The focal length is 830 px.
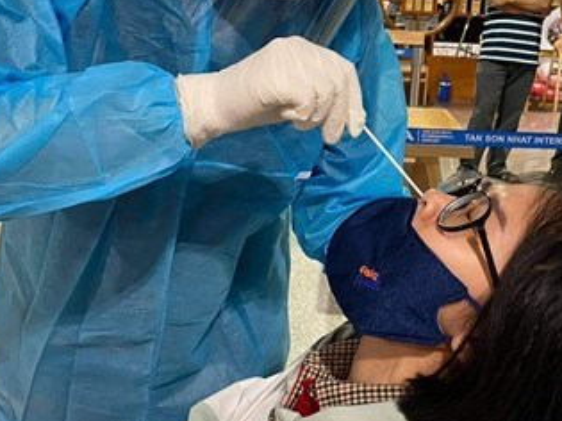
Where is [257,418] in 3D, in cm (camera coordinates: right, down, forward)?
(-3, 24, 98)

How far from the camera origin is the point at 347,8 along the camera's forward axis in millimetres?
1056

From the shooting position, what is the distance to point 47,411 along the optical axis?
3.36 ft

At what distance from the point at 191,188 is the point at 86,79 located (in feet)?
0.70

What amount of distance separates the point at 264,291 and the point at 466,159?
3.72m

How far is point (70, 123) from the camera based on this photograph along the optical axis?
30.6 inches

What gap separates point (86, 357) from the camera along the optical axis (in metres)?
0.99

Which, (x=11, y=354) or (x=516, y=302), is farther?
(x=11, y=354)

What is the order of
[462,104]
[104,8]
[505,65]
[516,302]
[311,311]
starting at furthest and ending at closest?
1. [462,104]
2. [505,65]
3. [311,311]
4. [104,8]
5. [516,302]

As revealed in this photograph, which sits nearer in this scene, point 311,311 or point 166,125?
point 166,125

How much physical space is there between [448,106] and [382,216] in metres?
7.57

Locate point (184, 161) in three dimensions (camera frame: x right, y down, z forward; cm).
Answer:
(-10, -5, 90)

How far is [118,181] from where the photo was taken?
797 millimetres

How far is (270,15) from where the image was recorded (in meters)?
1.01

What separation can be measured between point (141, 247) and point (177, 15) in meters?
0.27

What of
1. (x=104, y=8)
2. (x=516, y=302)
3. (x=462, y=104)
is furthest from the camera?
(x=462, y=104)

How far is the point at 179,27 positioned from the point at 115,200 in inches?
8.3

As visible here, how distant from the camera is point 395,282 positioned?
828mm

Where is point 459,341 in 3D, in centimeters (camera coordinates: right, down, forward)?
(18, 13, 81)

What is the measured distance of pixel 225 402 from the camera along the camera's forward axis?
1.04 m

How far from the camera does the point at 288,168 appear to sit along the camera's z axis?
103cm

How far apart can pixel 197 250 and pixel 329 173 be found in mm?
250

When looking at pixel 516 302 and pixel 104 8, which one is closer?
pixel 516 302
